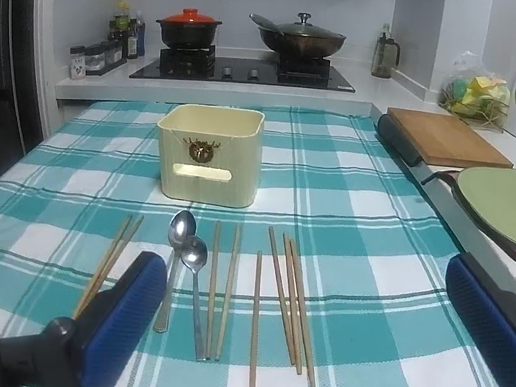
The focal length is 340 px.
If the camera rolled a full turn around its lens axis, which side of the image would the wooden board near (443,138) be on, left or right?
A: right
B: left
A
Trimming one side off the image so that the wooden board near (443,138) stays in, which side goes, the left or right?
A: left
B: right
A
